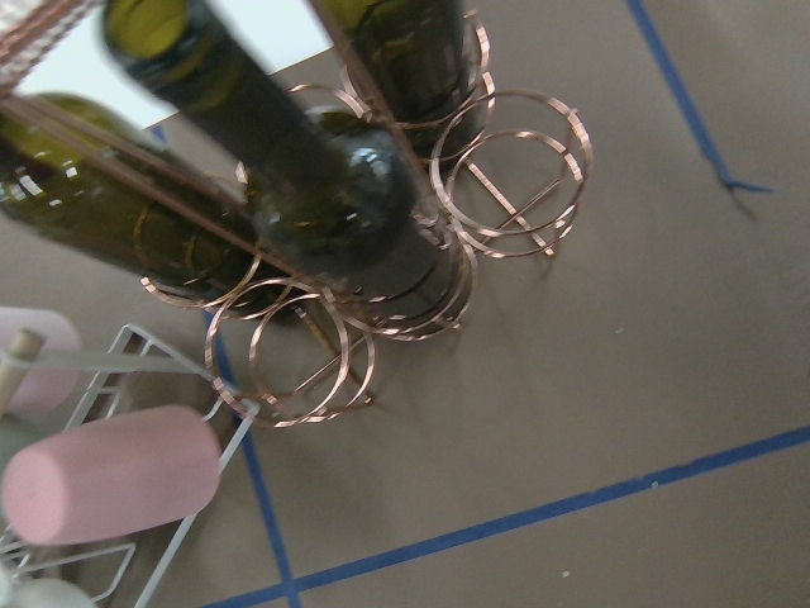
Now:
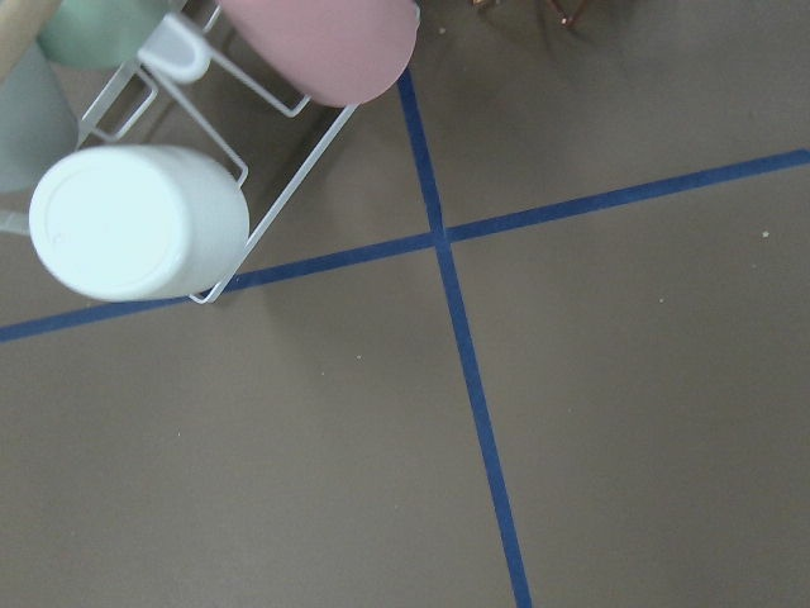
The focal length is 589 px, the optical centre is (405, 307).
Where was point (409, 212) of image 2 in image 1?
[263, 567]
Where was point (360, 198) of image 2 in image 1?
[225, 557]
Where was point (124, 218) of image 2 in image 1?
out of view
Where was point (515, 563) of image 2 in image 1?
out of view
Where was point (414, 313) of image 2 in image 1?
out of view
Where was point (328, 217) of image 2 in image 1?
[202, 574]
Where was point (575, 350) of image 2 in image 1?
out of view
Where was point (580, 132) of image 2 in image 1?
[393, 489]
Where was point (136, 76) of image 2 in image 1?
hidden
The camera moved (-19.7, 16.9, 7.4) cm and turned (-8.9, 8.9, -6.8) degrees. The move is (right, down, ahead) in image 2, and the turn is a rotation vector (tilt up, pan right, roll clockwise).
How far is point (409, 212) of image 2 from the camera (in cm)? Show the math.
Same point in image 1: (263, 567)
Lens distortion: small
Corrected for the turn = (263, 567) rotated by (8.9, -8.9, 6.8) degrees = (147, 451)
Disparity in x = 147 − 409 = -262 px
Pixels from centre = 147 − 405 = -258 px
Depth = (focal length × move right − pixels from centre × move ahead) / disparity = (589 × (-19.7) − (-258) × 7.4) / (-262) = (-11603.3 − (-1909.2)) / (-262) = -9694.1 / (-262) = 37.0 cm
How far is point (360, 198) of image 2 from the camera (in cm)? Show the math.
Same point in image 1: (225, 557)
Lens distortion: small
Corrected for the turn = (225, 557) rotated by (8.9, -8.9, 6.8) degrees = (107, 439)
Disparity in x = 107 − 360 = -253 px
Pixels from centre = 107 − 405 = -298 px
Depth = (focal length × move right − pixels from centre × move ahead) / disparity = (589 × (-19.7) − (-298) × 7.4) / (-253) = (-11603.3 − (-2205.2)) / (-253) = -9398.1 / (-253) = 37.1 cm
